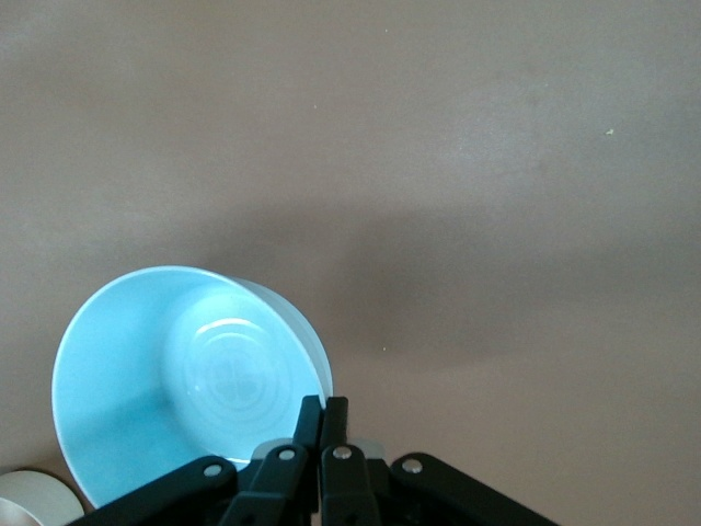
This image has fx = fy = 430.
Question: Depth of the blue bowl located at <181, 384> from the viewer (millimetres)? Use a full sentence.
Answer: The distance between the lens and the blue bowl located at <181, 384> is 206 mm.

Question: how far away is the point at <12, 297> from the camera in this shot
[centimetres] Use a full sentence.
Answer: The camera sees the point at <12, 297> at a depth of 34.3 cm.

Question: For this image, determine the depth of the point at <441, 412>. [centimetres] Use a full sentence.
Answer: The z-distance from the camera to the point at <441, 412> is 33.5 cm.

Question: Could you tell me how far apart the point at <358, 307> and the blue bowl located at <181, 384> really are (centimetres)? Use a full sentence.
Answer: The Euclidean distance from the point at <358, 307> to the blue bowl located at <181, 384> measures 15.0 cm.

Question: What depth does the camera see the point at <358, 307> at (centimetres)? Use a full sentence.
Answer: The depth of the point at <358, 307> is 32.5 cm.

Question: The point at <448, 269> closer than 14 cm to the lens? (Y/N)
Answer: N.

